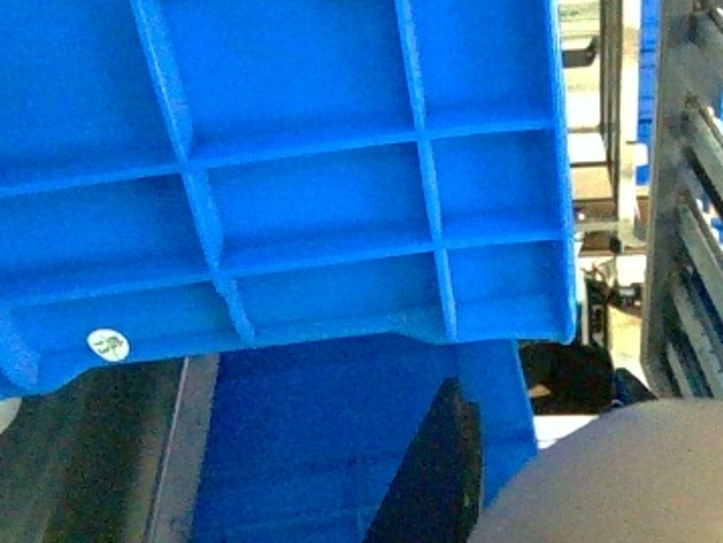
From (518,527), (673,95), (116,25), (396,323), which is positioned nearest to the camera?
(518,527)

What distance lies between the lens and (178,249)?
7.56 inches

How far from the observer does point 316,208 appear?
18.8 cm

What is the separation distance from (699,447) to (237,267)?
0.421ft

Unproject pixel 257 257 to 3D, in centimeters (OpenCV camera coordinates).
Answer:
(-2.3, -0.4, 19.0)

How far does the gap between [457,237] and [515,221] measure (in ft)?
0.046

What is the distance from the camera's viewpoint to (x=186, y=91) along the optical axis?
17.5 cm

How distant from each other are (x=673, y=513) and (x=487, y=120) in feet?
0.363

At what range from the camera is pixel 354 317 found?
206 mm

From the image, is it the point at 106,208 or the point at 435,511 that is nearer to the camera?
the point at 435,511

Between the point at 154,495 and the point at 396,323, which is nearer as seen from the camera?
the point at 396,323

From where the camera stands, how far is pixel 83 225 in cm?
19.1

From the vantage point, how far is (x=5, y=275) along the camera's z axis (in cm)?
19.9

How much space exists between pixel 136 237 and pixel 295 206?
37 millimetres

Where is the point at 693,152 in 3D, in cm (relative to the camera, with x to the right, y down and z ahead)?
(48.5, -17.4, 113.6)

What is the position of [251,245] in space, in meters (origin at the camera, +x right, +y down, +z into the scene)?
(-0.025, -0.006, 0.194)

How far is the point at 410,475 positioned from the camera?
0.298 feet

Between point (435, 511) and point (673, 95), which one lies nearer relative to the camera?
point (435, 511)

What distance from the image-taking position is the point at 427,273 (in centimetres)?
19.5

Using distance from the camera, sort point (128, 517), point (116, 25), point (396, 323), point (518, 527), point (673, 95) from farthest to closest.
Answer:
1. point (673, 95)
2. point (128, 517)
3. point (396, 323)
4. point (116, 25)
5. point (518, 527)

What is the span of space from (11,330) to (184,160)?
0.068 m

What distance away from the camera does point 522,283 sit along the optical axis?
19.8 centimetres

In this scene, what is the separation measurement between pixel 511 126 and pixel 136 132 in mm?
79
